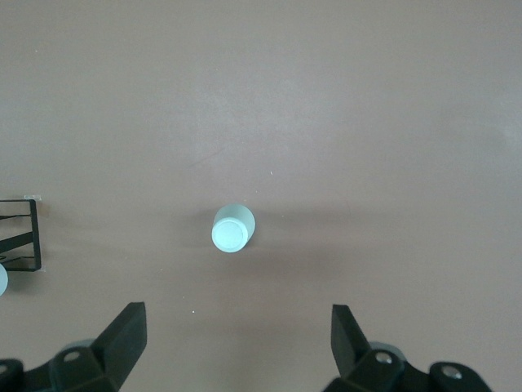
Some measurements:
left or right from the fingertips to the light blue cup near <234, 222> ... left
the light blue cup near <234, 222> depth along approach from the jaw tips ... 0.322 m
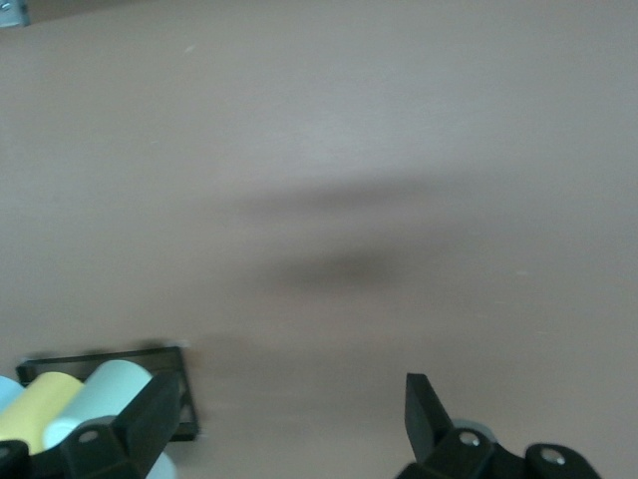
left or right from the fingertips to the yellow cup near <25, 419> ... left
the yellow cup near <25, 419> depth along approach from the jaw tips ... 0.189 m
